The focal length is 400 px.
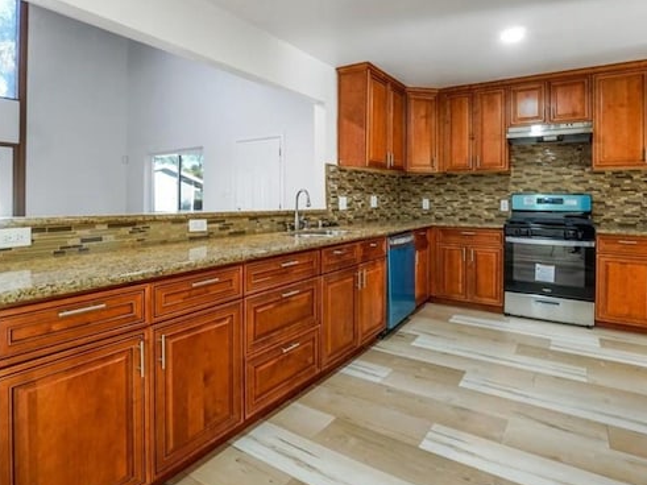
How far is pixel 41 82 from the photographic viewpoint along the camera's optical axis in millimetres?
5571

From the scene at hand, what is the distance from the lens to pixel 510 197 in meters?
4.17

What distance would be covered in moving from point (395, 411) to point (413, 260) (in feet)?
5.71

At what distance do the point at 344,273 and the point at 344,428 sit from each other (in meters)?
0.97

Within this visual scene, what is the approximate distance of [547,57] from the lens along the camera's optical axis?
3.19 m

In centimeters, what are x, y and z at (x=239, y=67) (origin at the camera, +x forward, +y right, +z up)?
(269, -55, 115)

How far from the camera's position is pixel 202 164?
17.6ft

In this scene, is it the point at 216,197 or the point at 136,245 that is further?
the point at 216,197

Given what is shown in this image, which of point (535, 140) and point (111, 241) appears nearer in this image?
point (111, 241)

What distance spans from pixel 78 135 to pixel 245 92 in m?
2.70

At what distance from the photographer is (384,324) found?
10.6 ft

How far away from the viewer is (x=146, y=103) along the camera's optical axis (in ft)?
19.7

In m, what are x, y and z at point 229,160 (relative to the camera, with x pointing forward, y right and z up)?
(5.08, -1.14, 1.02)

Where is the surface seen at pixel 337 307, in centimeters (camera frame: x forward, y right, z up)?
(263, 10, -42)

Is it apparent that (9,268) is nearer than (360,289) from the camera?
Yes

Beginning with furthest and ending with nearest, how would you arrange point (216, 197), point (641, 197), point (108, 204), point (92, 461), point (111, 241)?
point (108, 204) > point (216, 197) > point (641, 197) > point (111, 241) > point (92, 461)

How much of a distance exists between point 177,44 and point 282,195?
239 centimetres

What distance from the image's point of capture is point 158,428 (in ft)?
5.14

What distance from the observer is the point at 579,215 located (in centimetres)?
378

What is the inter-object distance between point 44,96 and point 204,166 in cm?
237

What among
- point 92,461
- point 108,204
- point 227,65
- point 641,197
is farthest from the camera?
point 108,204

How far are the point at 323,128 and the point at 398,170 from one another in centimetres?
98

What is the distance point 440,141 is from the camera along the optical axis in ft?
14.0
